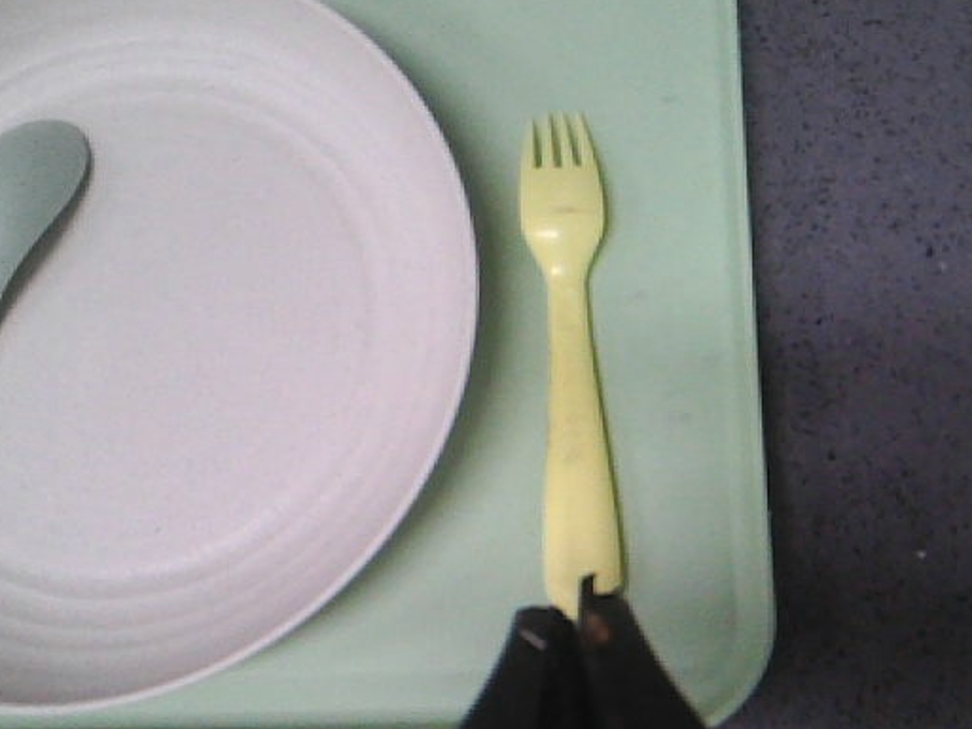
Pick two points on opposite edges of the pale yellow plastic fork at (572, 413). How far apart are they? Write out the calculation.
Real span ≈ 15.1 cm
Edges: (557, 114), (581, 587)
Span in pixels = sqrt((581 - 557)^2 + (587 - 114)^2) = 474 px
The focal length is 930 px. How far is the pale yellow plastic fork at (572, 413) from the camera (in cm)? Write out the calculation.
Depth = focal length * real span / span in pixels = 930 * 15.1 / 474 = 29.6 cm
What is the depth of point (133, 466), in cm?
28.5
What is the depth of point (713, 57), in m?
0.301
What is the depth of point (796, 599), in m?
0.265
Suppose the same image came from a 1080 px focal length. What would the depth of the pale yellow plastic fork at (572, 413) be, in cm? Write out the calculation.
Depth = focal length * real span / span in pixels = 1080 * 15.1 / 474 = 34.4 cm
